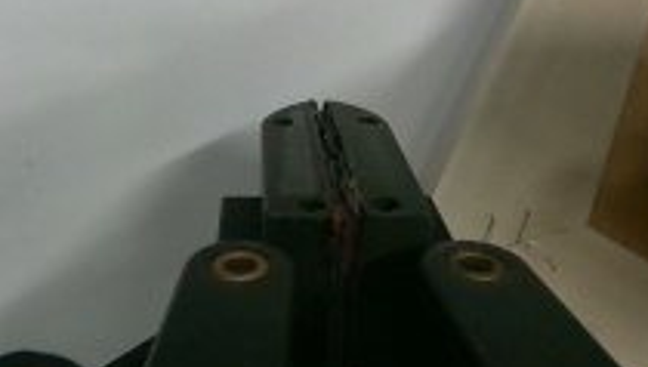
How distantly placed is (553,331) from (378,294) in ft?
0.07

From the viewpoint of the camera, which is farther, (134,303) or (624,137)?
(624,137)

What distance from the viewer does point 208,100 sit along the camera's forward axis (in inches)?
4.78

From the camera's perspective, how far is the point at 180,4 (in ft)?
0.42

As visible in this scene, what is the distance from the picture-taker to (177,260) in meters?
0.11

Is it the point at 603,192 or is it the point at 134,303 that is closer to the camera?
the point at 134,303

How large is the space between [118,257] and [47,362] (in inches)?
1.77

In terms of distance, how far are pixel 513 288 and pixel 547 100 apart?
81mm

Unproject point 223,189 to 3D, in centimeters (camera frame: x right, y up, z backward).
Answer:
(-1.7, -0.1, -11.5)

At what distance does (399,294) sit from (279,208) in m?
0.02

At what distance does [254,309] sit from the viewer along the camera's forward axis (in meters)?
0.07

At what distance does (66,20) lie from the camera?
0.396ft

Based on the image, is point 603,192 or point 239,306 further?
point 603,192

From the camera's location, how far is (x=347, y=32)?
0.14 meters

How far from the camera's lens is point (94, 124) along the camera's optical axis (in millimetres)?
114

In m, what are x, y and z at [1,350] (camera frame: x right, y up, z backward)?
(-0.047, -0.024, -0.095)

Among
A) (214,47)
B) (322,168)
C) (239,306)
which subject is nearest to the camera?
(239,306)

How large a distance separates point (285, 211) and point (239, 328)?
0.066 feet

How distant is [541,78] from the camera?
0.479 ft

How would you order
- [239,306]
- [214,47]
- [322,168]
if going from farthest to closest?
[214,47]
[322,168]
[239,306]

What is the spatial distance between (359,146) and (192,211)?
33 mm

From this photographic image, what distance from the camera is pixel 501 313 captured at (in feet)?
0.23

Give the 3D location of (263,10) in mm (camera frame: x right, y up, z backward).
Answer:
(-12, 35, -133)
